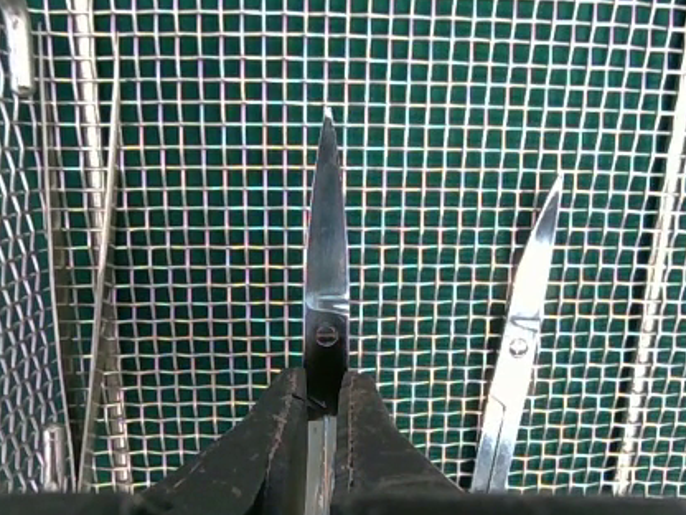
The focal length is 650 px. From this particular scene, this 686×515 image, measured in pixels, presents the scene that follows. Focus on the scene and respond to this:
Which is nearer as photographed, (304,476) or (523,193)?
(304,476)

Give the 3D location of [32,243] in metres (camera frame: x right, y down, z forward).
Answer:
(-0.076, -0.003, 0.159)

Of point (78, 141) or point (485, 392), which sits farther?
point (485, 392)

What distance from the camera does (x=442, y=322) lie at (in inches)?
7.00

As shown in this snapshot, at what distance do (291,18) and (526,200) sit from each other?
75 millimetres

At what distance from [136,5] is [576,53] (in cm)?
10.7

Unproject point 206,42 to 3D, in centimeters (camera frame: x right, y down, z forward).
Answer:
(-3.2, -5.1, 15.9)

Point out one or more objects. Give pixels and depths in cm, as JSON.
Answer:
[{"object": "small scissors", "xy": [327, 243], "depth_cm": 13.8}]

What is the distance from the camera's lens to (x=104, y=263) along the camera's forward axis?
0.162 metres

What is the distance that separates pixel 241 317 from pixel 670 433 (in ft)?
0.434

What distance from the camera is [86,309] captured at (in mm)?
170

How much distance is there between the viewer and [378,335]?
17.6cm

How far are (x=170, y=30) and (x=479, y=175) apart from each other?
0.083m

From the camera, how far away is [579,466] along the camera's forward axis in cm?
19.1

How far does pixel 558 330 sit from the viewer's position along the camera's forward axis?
17.9 cm

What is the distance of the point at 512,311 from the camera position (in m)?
0.175

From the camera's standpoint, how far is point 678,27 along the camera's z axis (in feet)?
0.539
